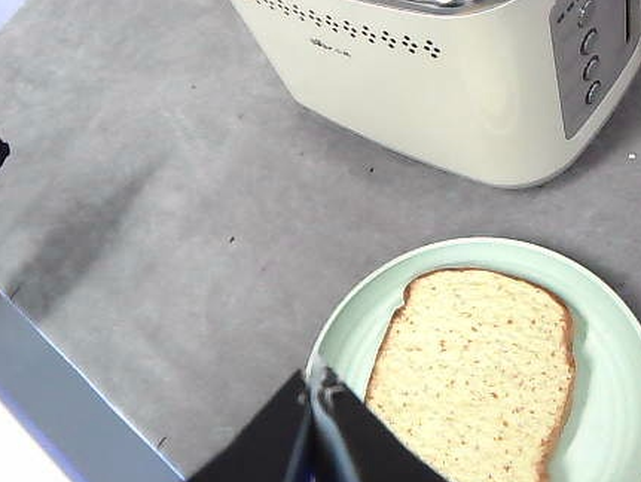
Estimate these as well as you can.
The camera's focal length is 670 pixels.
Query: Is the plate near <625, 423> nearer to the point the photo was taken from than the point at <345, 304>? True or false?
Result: True.
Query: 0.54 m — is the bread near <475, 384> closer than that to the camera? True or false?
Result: True.
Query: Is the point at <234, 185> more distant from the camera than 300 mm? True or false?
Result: True.
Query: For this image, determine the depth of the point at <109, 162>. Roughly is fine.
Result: 62 cm.
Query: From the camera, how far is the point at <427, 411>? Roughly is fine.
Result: 38 cm.
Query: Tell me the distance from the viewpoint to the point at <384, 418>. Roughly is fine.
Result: 39 cm.
